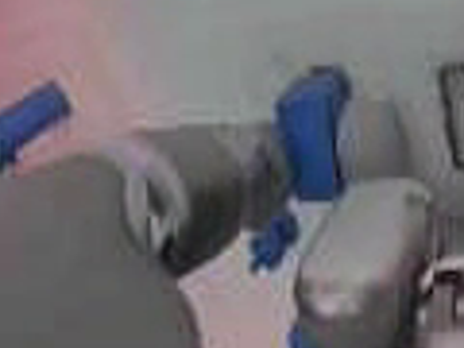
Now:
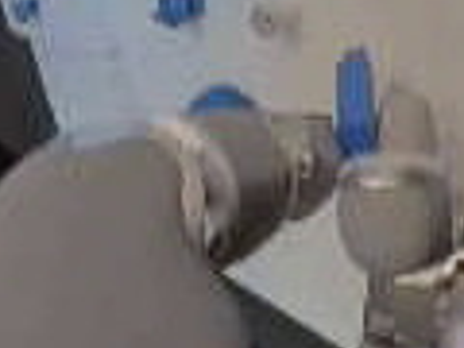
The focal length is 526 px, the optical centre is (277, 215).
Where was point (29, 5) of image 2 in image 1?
hidden
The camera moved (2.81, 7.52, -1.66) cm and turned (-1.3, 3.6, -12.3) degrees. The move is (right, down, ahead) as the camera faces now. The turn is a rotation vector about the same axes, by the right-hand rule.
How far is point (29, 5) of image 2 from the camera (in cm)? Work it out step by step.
Match in image 1: hidden, so can't triangulate
Depth ~ 30.9 cm
